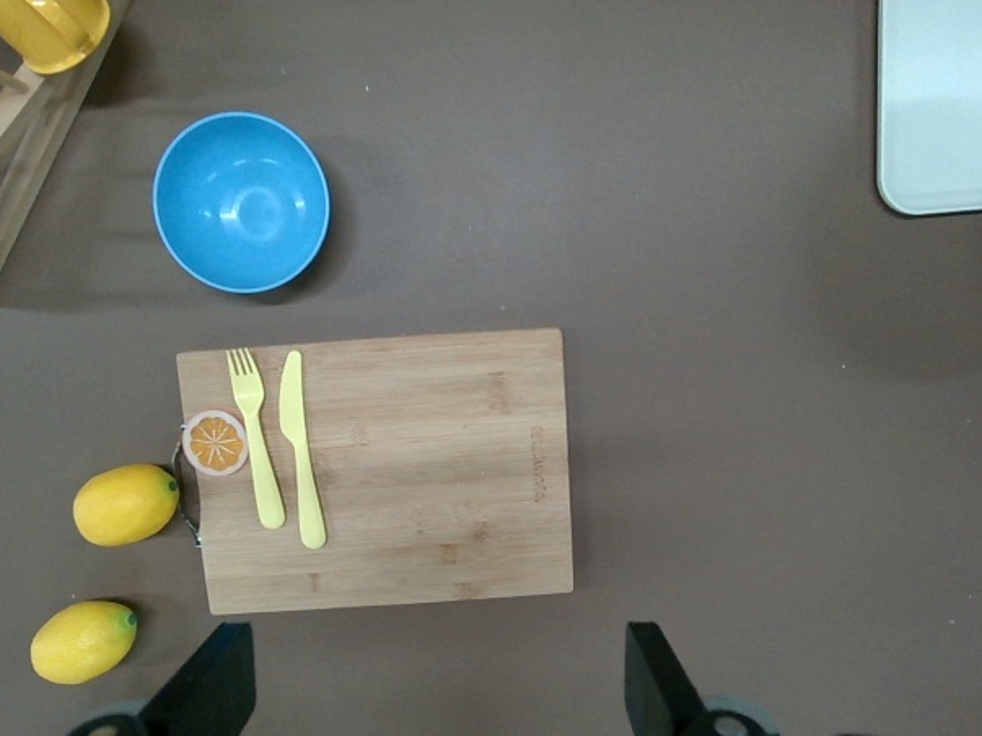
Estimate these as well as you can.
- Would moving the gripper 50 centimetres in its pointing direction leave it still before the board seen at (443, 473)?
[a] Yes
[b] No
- b
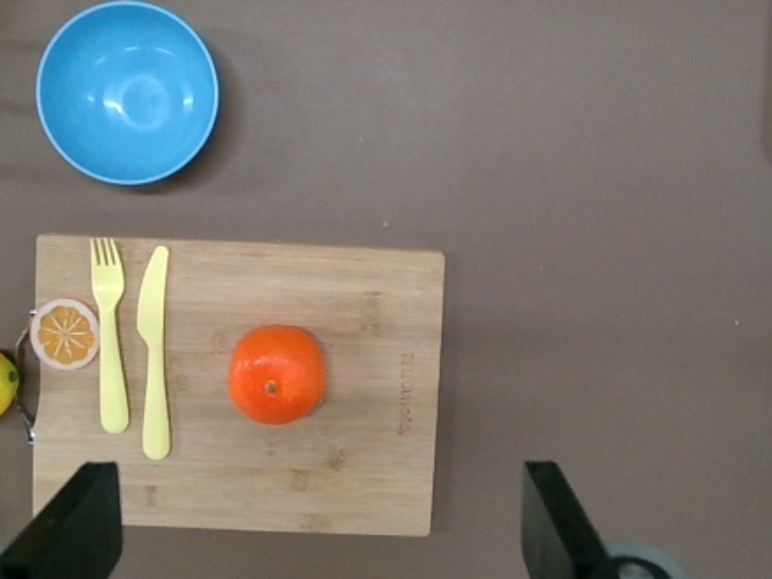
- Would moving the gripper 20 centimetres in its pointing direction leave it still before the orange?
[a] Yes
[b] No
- a
